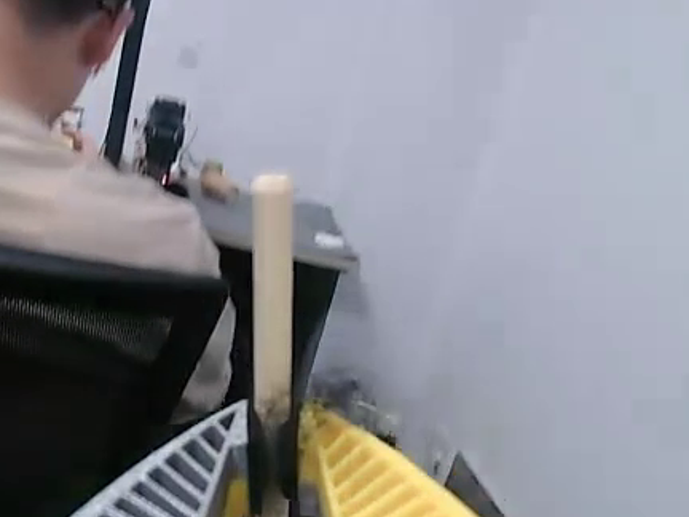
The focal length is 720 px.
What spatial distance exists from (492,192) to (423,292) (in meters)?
0.358

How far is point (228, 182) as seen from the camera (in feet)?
6.684

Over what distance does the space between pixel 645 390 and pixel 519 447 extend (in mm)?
363

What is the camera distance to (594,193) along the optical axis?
4.686 ft

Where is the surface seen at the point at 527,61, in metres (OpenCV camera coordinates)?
(0.450, -0.486, 1.843)

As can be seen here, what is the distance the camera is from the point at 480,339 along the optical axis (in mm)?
1721

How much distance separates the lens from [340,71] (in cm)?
208.8

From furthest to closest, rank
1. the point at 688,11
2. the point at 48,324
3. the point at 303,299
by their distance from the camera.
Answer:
the point at 303,299, the point at 688,11, the point at 48,324

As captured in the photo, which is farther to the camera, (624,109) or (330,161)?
(330,161)

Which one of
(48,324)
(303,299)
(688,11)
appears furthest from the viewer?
(303,299)

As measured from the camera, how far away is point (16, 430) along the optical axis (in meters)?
0.577

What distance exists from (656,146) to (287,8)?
45.42 inches

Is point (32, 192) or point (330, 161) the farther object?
point (330, 161)

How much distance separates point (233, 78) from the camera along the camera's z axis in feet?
6.877

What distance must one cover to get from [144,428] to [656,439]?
32.23 inches

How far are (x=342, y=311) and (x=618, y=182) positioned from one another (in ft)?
3.011

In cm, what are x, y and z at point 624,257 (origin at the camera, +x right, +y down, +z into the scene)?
(48.7, 0.0, 129.6)

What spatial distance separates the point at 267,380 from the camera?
12.6cm

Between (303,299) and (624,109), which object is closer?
(624,109)

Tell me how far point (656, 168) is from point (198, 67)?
1311 mm

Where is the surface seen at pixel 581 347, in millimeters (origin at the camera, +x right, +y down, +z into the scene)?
(433, 163, 1349)

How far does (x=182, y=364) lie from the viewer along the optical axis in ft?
1.932

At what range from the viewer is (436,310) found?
2.026 metres
